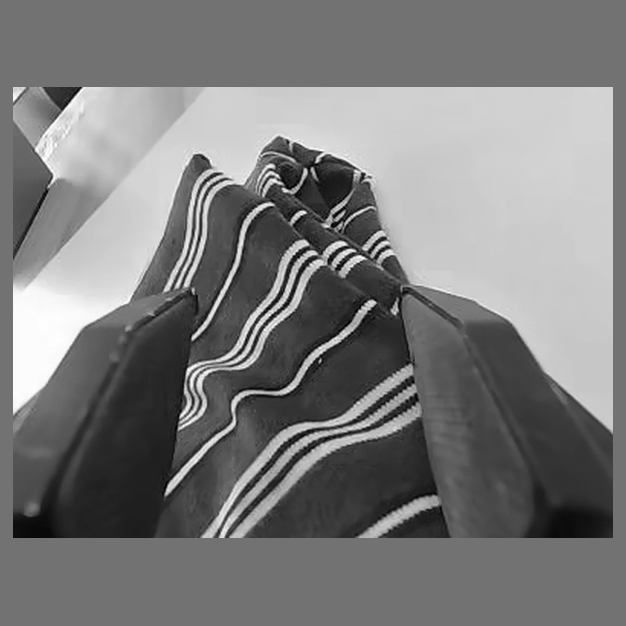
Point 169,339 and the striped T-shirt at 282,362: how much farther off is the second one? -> 4.9 centimetres
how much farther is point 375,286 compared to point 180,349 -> 4.2 centimetres
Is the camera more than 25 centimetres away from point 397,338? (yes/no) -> no
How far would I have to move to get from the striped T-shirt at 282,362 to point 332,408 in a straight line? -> 2.4 centimetres
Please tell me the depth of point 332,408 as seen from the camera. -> 11.6 centimetres
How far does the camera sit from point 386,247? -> 15.4 centimetres
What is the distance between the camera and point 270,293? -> 14.6 centimetres
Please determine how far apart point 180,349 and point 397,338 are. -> 5.2 centimetres
